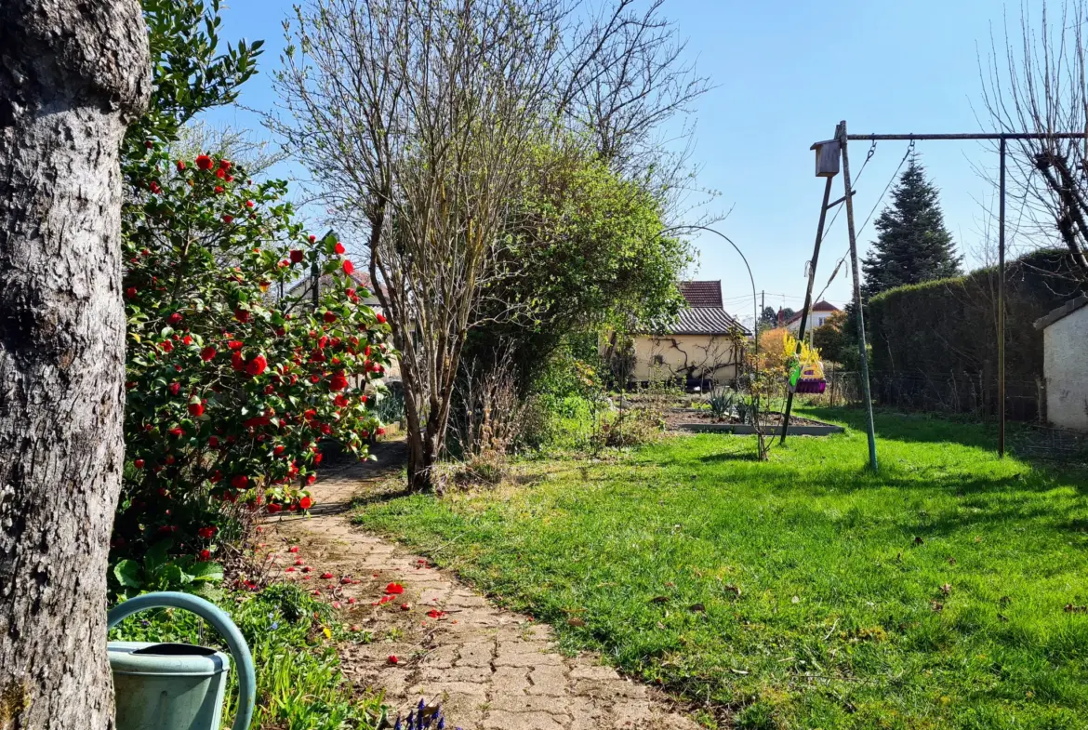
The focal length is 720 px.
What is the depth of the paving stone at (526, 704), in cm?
310.0
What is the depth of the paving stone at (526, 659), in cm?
353.9
